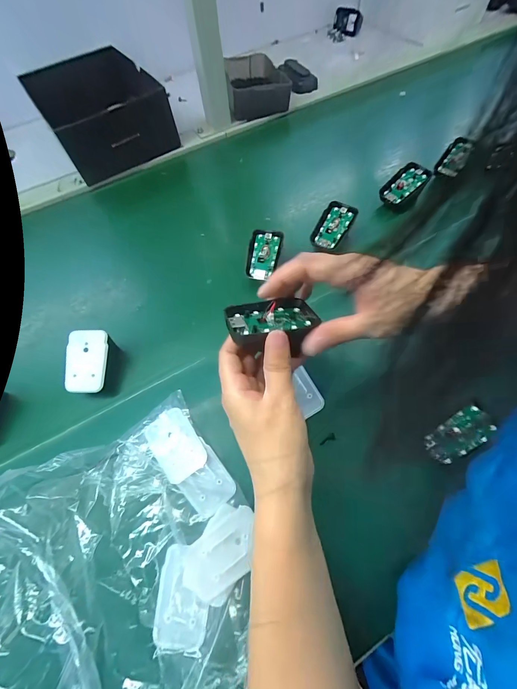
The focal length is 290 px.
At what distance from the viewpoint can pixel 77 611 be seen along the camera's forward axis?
0.24 metres

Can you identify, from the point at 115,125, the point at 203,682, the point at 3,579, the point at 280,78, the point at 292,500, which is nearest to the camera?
the point at 292,500

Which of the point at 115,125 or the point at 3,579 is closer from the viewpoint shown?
the point at 3,579

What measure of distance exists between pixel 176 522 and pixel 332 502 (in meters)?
0.15

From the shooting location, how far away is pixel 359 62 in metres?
0.67

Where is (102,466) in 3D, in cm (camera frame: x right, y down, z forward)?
(-15.8, 12.3, 29.2)

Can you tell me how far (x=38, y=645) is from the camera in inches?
9.31

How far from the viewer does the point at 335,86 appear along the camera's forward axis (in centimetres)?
69.9

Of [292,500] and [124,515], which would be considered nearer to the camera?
[292,500]

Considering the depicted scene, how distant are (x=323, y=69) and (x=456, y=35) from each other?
1.149 feet

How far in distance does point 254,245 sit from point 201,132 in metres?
0.33

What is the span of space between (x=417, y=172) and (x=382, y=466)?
16.36 inches

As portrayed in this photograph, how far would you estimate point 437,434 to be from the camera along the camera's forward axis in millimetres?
279

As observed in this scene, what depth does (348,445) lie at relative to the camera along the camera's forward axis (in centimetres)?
30.4

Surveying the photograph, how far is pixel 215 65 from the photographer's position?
1.534 ft

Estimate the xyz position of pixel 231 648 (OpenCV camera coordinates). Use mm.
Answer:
(-21, 237, 226)

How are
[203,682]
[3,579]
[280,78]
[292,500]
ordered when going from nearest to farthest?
[292,500] < [203,682] < [3,579] < [280,78]

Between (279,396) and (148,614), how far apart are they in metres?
0.20

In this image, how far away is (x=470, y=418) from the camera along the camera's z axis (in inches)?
10.82

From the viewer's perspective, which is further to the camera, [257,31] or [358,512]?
[257,31]

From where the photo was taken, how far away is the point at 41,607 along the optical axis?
0.25m

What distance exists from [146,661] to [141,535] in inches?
3.36

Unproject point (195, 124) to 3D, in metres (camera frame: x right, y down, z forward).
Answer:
(-0.135, -0.469, 0.616)
